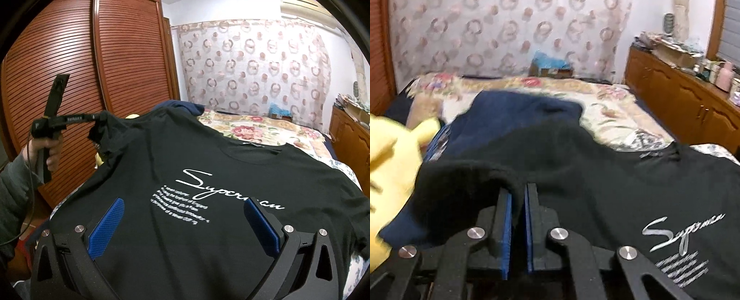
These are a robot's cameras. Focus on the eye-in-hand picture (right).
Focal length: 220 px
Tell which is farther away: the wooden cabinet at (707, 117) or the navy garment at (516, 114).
The wooden cabinet

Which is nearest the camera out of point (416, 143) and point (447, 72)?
Point (416, 143)

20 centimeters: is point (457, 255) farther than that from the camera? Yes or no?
No

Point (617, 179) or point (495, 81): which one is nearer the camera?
Point (617, 179)

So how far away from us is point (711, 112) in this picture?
About 125 centimeters

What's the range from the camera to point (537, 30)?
About 173 centimeters

